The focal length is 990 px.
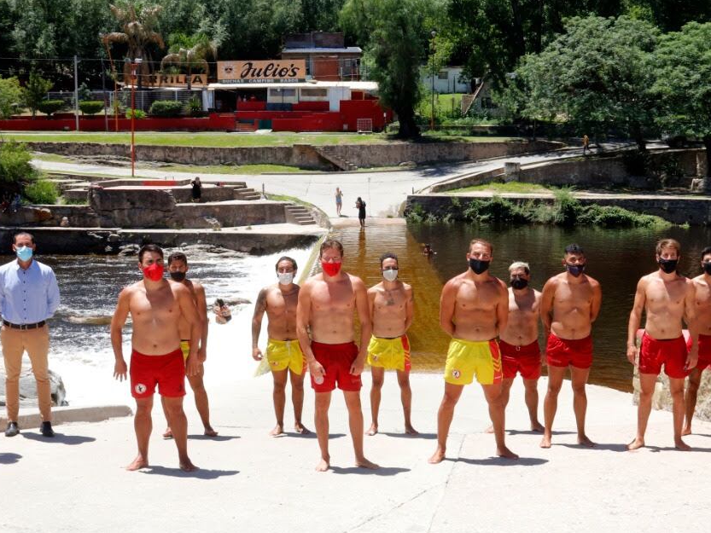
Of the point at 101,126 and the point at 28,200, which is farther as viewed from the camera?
the point at 101,126

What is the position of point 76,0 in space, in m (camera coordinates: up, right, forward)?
(18.21, -19.05, 68.55)

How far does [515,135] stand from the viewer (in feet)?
187

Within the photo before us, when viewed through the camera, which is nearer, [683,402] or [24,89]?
[683,402]

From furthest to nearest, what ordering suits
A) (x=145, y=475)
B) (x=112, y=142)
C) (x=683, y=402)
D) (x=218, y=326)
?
(x=112, y=142)
(x=218, y=326)
(x=683, y=402)
(x=145, y=475)

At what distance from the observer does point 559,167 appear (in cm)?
4783

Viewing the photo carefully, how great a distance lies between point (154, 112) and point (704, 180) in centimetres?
3061

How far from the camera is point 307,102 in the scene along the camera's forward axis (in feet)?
193

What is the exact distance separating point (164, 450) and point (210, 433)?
1.05 metres

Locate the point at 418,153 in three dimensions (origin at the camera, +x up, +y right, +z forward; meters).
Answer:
(5.83, 3.25, 50.75)

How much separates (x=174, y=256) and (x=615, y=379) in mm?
9958

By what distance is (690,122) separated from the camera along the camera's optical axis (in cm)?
4586

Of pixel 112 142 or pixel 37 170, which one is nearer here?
pixel 37 170

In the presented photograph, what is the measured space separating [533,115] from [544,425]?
41.8 metres

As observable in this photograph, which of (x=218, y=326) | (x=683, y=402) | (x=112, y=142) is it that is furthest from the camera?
(x=112, y=142)

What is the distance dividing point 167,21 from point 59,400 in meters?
63.6

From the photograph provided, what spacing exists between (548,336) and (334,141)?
138ft

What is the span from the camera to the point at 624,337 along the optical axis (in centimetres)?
2042

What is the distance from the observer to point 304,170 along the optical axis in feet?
155

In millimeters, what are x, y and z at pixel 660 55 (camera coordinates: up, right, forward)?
(10042, 14510, 46569)

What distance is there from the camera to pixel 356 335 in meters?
19.0

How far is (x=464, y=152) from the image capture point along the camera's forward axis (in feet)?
169

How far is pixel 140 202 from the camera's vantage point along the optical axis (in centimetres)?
3750
